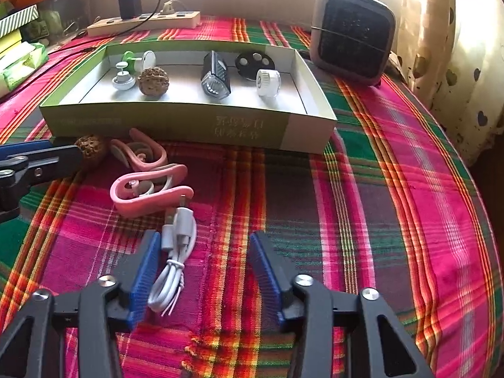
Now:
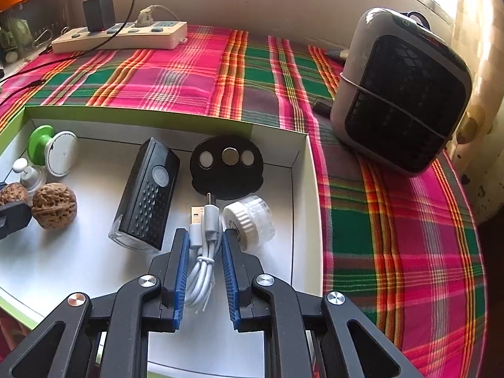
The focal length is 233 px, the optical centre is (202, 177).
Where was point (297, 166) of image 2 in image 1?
[293, 66]
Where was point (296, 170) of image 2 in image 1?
[293, 69]
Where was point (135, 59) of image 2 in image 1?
[168, 34]
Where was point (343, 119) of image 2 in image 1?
[316, 50]
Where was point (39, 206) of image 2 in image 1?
[148, 77]
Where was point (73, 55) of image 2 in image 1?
[110, 35]
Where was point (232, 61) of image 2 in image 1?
[239, 34]
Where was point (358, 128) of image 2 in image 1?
[327, 54]
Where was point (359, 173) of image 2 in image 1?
[334, 81]
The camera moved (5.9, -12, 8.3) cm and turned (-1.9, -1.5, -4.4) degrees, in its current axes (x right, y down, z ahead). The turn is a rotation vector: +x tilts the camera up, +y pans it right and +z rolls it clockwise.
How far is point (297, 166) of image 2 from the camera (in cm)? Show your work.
Same point in image 1: (293, 66)
Lens distortion: too large to triangulate
Depth ~ 14.9 cm
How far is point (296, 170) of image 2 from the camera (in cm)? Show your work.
Same point in image 1: (293, 69)
Lens distortion: too large to triangulate
Depth ~ 14.9 cm
